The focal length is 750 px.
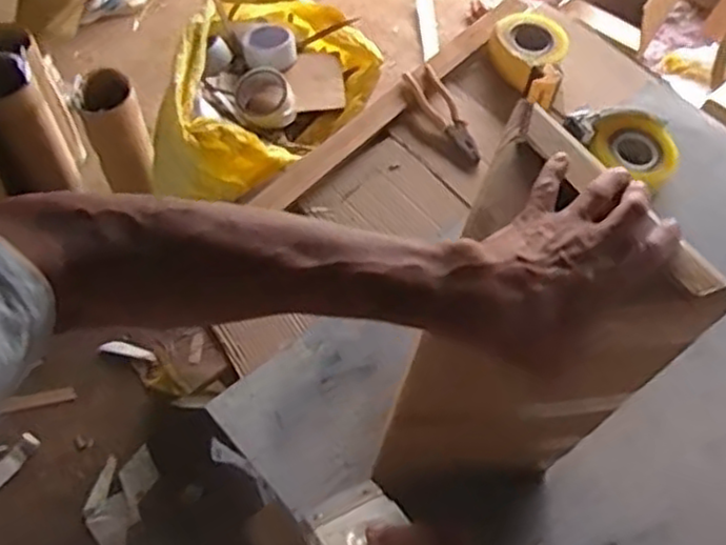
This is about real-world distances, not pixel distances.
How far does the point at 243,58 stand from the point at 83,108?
0.49 m

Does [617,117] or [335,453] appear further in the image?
[617,117]

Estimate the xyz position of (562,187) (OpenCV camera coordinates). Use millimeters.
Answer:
(140, -59, 522)

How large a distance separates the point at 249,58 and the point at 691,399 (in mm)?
881

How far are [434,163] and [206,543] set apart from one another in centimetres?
89.6

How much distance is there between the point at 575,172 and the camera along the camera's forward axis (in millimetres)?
528

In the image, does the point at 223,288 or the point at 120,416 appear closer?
the point at 223,288

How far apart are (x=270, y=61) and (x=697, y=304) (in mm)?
946

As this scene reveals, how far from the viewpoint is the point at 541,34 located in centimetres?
126.2

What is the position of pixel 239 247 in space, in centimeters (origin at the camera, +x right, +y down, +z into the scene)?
(-6.5, -1.3, 39.0)

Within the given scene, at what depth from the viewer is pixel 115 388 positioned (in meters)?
1.72

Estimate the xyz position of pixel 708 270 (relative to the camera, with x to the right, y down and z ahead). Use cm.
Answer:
(23.2, -0.1, 50.0)

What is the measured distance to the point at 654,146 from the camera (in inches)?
44.87

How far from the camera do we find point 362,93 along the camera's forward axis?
1.27 metres

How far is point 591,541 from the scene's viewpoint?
865mm

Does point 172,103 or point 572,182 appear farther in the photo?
point 172,103

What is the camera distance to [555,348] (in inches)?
18.05

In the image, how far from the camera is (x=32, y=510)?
1.52 meters

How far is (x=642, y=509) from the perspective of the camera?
88.0cm

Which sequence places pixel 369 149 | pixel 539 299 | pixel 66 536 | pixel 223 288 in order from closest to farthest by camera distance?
pixel 223 288 → pixel 539 299 → pixel 369 149 → pixel 66 536

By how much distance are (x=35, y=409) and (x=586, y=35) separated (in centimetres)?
137.6

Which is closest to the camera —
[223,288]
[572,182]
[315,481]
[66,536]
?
[223,288]

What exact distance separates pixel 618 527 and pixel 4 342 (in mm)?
760
